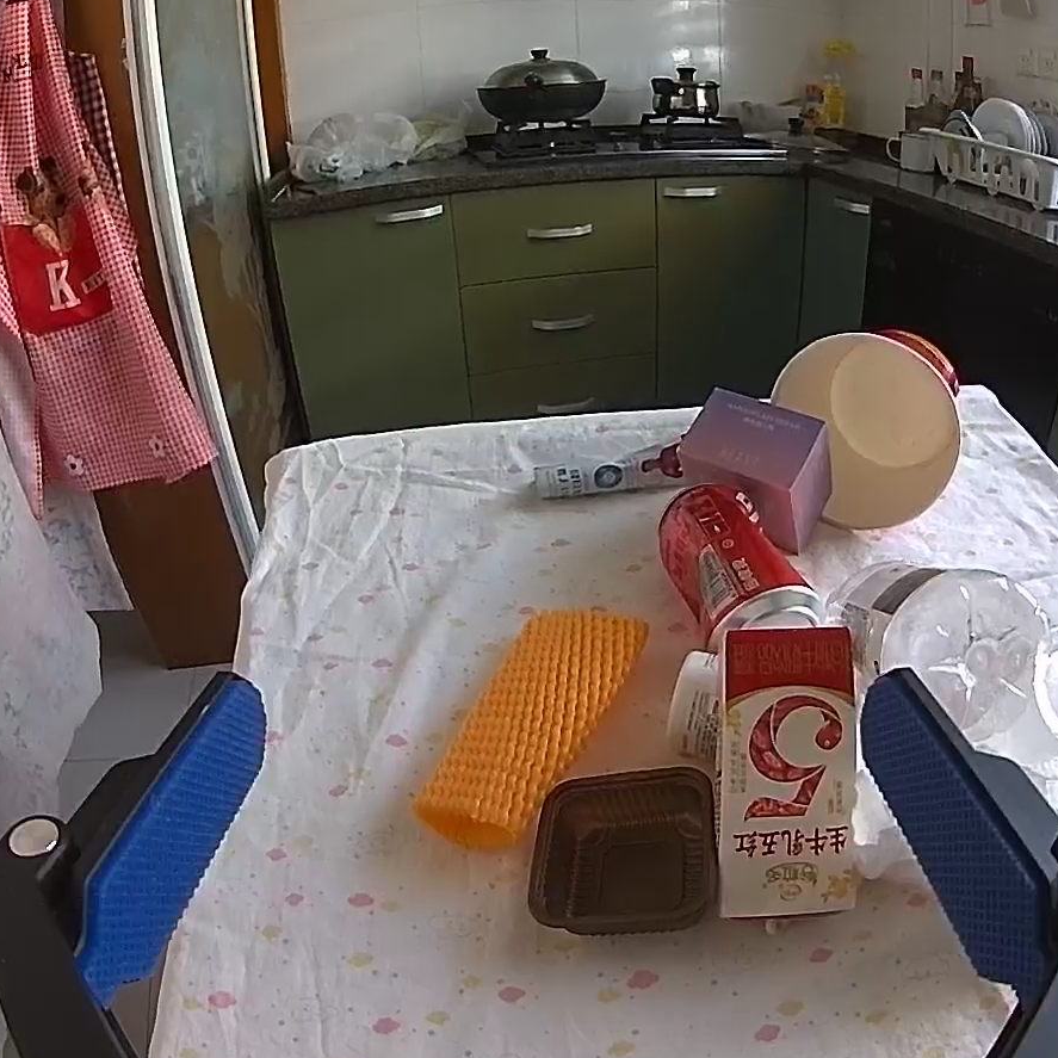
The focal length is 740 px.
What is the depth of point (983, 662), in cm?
22.0
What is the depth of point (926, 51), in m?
1.60
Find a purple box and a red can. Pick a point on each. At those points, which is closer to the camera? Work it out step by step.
Purple box: at (768, 451), depth ≈ 41.6 cm
Red can: at (728, 569), depth ≈ 34.5 cm
Depths: 34.5 < 41.6
Answer: red can
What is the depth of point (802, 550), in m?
0.45
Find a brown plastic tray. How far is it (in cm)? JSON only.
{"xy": [622, 849], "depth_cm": 28.4}
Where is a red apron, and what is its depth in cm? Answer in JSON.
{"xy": [98, 413], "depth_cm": 93.2}
